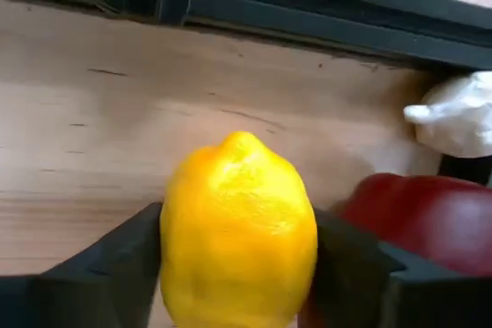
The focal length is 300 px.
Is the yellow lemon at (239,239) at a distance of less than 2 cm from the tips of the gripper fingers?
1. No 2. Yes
1. No
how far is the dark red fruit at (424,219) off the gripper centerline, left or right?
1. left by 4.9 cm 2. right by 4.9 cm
2. right by 4.9 cm
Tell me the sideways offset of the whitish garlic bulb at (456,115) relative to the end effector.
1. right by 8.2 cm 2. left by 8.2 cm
1. right by 8.2 cm
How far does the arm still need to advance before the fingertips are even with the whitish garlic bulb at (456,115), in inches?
0.5 in
